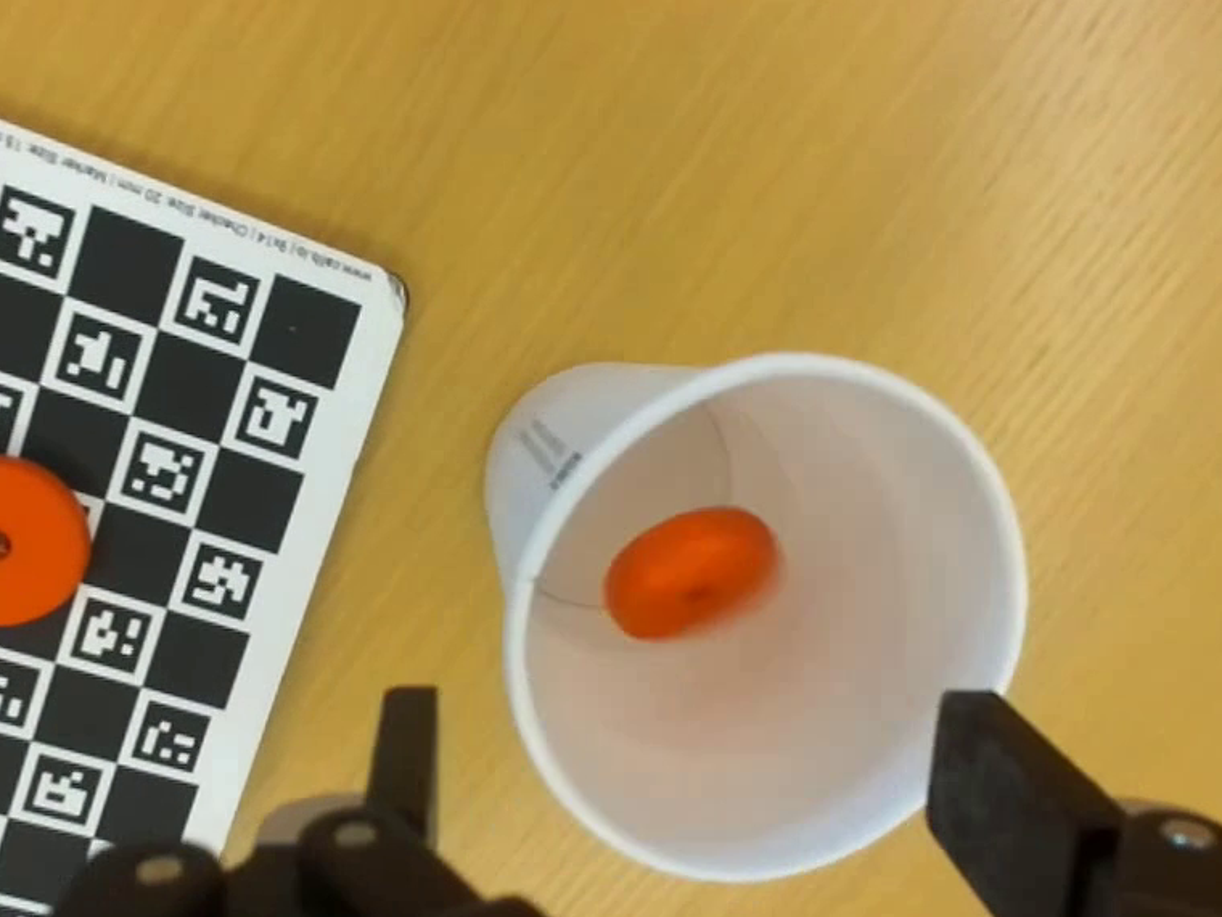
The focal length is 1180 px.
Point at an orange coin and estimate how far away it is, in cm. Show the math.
Location: (690, 575)
Endpoints: (605, 604), (776, 542)
Span in pixels = √((776 - 605)² + (604 - 542)²) = 182 px
Real span ≈ 4.2 cm
Depth = focal length · real span / span in pixels = 1180 · 4.2 / 182 = 27.2 cm
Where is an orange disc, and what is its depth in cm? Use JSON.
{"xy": [20, 522], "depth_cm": 25.1}
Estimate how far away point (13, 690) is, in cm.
27.0
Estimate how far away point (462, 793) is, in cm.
31.2
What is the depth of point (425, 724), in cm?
14.9
